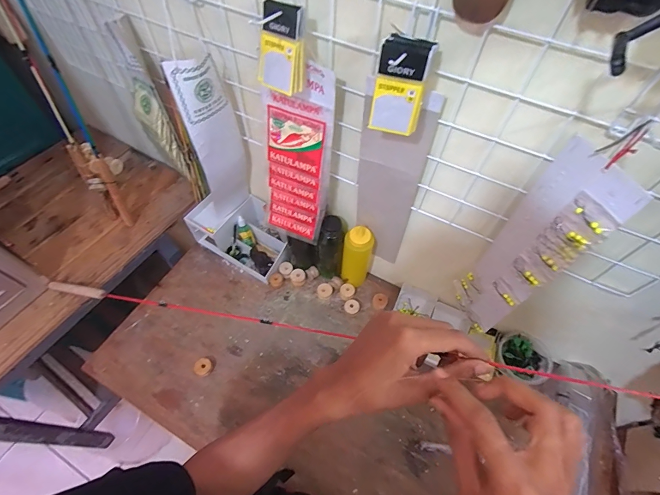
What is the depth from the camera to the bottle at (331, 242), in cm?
76.5
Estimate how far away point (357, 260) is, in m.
0.73
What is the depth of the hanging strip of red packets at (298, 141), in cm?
59.3
